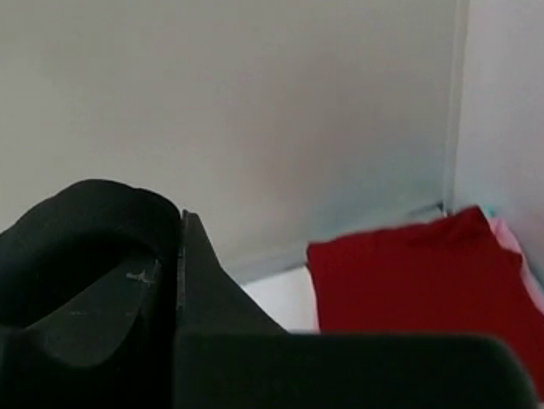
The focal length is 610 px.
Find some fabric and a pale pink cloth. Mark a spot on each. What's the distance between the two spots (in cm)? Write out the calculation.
Fabric: pixel (443, 275), depth ~ 58.7 cm
Pale pink cloth: pixel (498, 224), depth ~ 64.3 cm
Difference in the image plane ~ 9.3 cm
Depth difference = 64.3 - 58.7 = 5.6 cm
Total distance = sqrt(difference in the image plane**2 + depth difference**2) = sqrt(9.3**2 + 5.6**2) = 10.9 cm
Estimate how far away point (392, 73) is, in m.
0.636
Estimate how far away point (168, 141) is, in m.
0.624
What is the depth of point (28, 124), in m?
0.574
